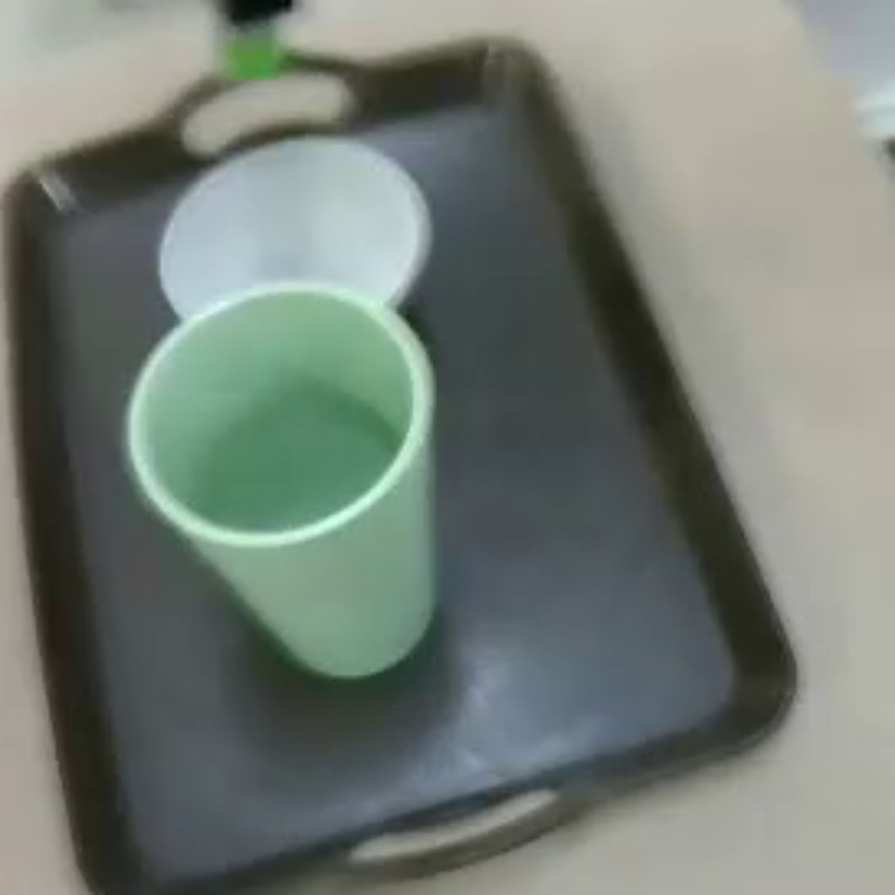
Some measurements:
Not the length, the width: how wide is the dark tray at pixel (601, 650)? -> 28.5 cm
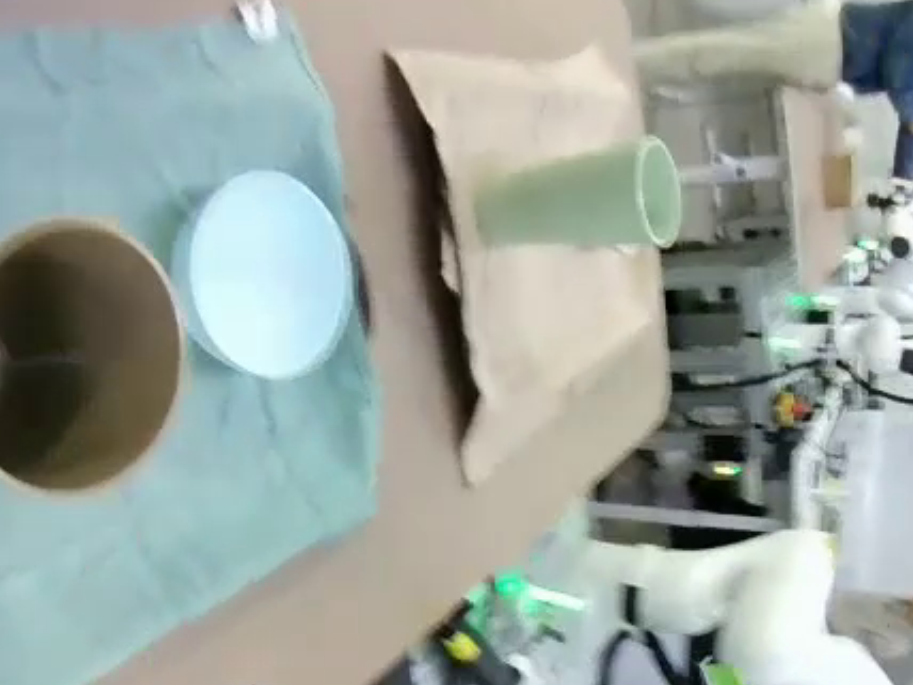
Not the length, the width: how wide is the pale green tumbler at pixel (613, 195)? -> 7.4 cm
